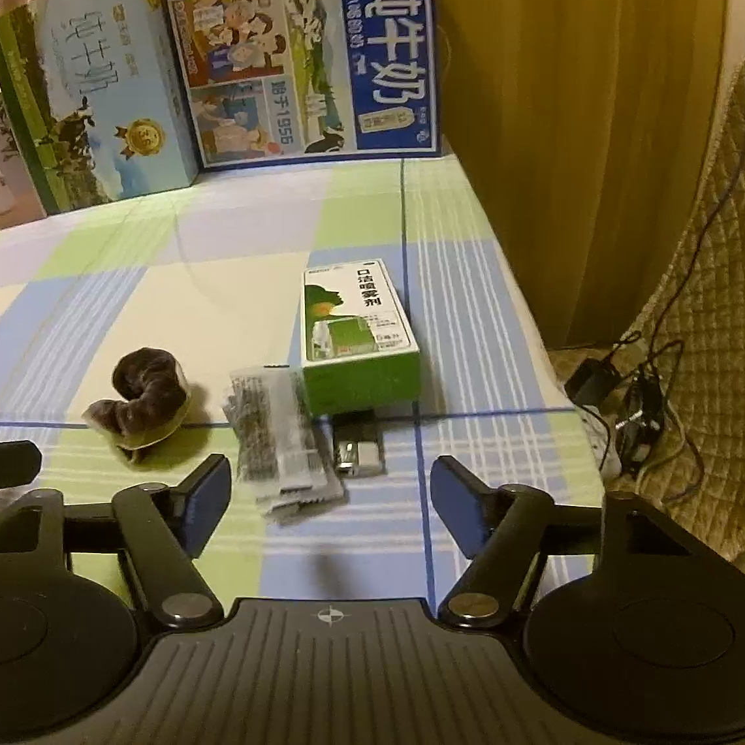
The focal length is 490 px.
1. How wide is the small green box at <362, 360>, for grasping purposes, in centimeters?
5.5
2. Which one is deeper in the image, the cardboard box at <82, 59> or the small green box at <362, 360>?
cardboard box
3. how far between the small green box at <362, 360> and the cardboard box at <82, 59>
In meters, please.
0.454
